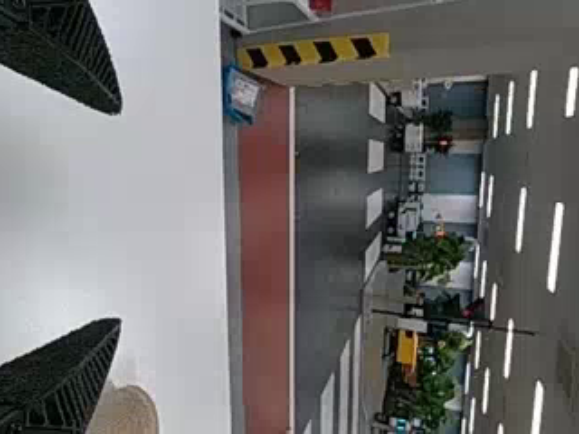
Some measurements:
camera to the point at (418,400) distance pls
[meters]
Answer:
10.07
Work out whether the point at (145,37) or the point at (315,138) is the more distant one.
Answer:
point at (315,138)
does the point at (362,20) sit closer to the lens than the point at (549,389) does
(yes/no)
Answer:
Yes.
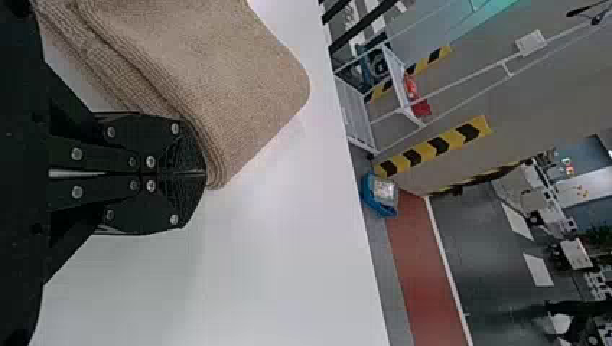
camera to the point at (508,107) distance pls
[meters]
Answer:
1.78
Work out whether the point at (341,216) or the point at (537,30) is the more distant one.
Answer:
point at (537,30)
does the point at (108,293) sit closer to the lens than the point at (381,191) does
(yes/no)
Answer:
Yes.
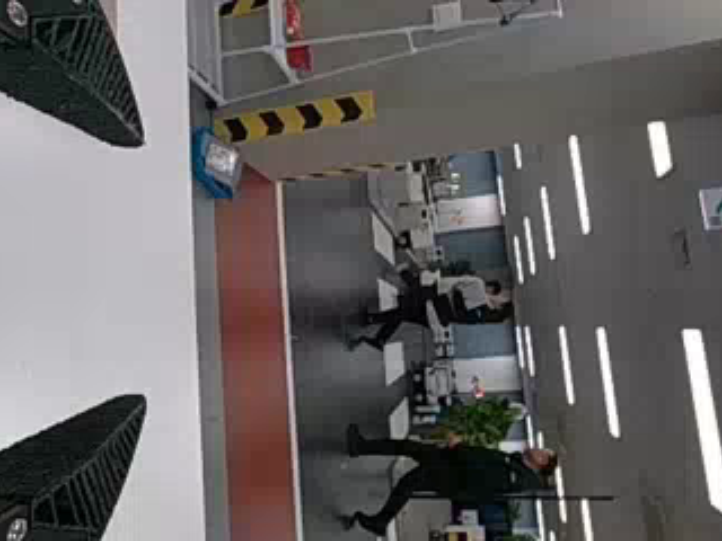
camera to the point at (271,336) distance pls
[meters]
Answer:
3.09
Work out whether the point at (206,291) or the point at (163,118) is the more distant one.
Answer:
point at (206,291)
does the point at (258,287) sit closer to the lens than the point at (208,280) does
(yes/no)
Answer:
No.
